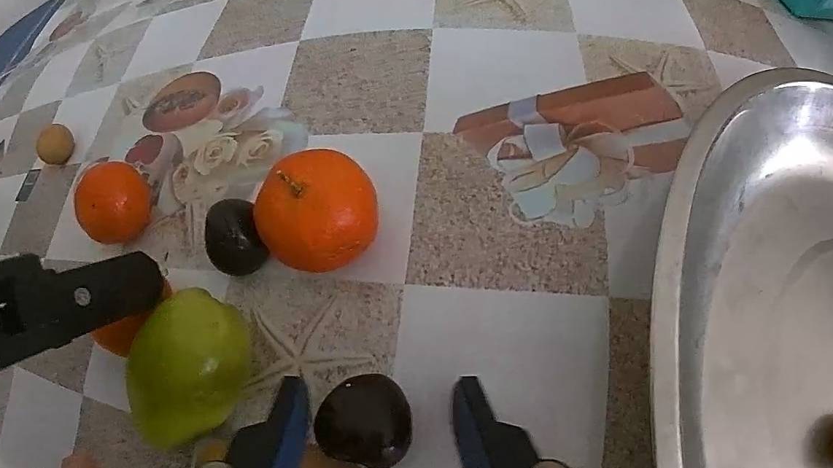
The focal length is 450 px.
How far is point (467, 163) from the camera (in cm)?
15.5
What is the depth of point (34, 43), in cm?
34.3
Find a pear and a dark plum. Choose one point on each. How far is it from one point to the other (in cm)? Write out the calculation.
Pear: at (189, 364), depth ≈ 11.9 cm
Dark plum: at (364, 423), depth ≈ 11.4 cm
Gap across the image ≈ 5.2 cm
Depth gap = 11.9 − 11.4 = 0.5 cm
Distance = √(gap across the image² + depth gap²) = √(5.2² + 0.5²) = 5.2 cm
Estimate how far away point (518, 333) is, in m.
0.131
